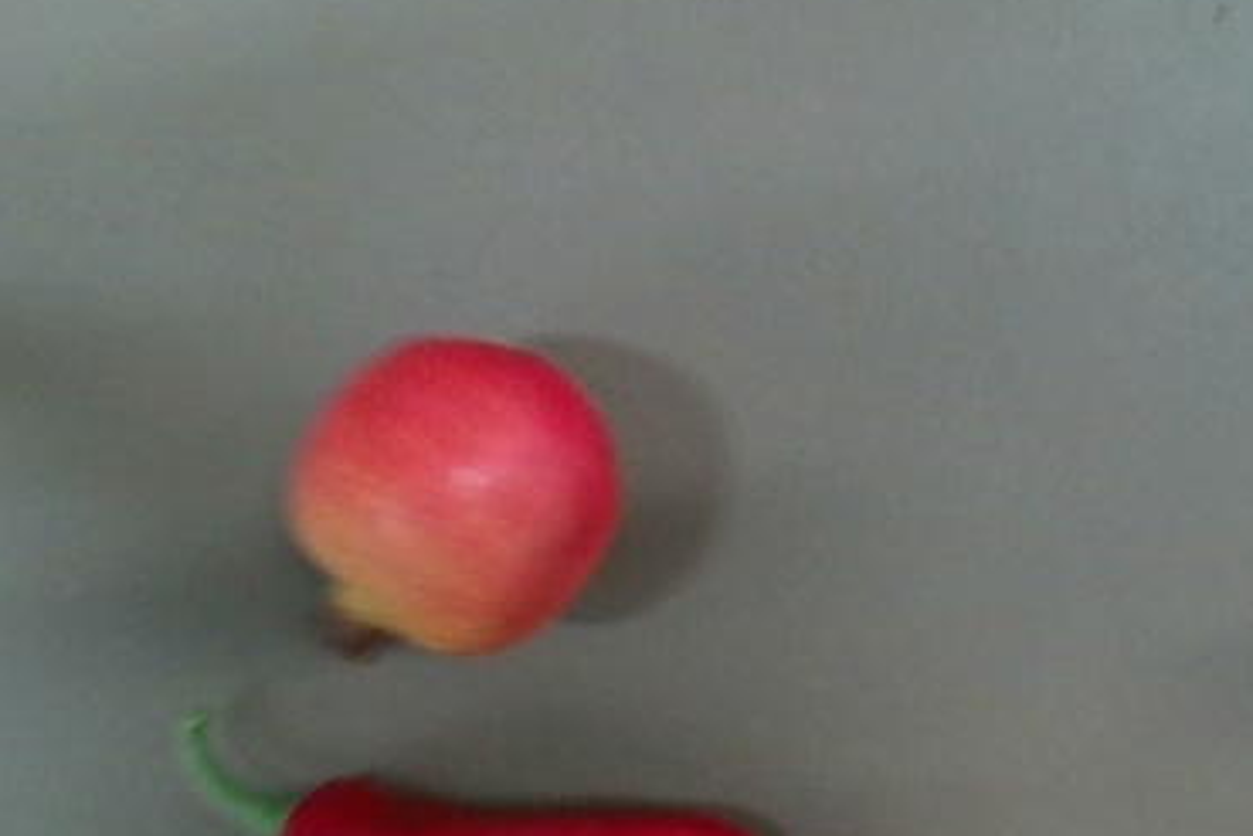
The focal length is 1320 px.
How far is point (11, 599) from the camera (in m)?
0.391
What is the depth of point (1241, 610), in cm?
34.8
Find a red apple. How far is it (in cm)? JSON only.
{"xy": [453, 501], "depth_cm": 29.6}
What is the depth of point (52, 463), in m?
0.380
